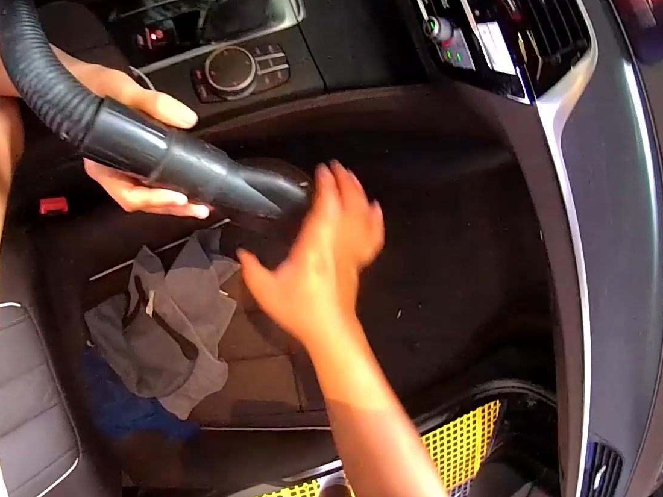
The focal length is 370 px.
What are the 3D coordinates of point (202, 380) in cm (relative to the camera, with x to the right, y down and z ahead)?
(-18.4, 19.4, 49.8)

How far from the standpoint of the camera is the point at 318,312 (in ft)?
1.051

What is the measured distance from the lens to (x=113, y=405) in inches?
18.66

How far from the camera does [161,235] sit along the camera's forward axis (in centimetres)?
50.1

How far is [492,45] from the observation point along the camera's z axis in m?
0.291

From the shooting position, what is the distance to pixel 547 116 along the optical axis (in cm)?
27.3

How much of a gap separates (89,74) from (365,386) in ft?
1.152

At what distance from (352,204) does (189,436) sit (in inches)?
18.45

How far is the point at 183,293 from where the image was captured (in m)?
0.467

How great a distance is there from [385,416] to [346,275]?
0.136 meters

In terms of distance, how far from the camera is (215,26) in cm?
36.8

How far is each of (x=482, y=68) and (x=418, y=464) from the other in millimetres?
377

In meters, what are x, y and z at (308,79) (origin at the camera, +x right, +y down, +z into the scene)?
(-0.020, -0.193, 0.394)

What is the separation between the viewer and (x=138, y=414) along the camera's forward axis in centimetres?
48.5

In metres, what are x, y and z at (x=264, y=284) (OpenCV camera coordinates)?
(-0.061, 0.033, 0.335)

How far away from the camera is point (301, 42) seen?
0.387m
